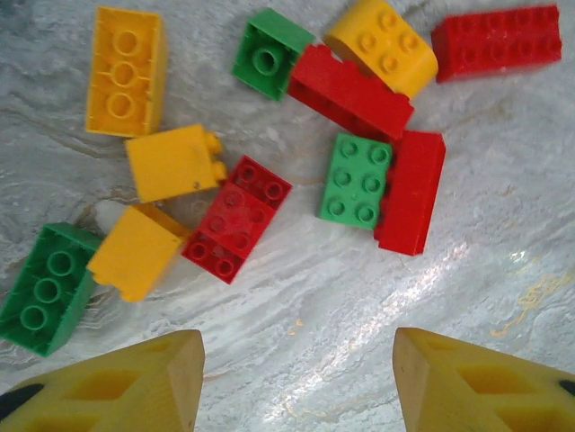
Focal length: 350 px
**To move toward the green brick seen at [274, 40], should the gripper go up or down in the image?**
up

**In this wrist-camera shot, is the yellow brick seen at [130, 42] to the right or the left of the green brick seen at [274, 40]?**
left

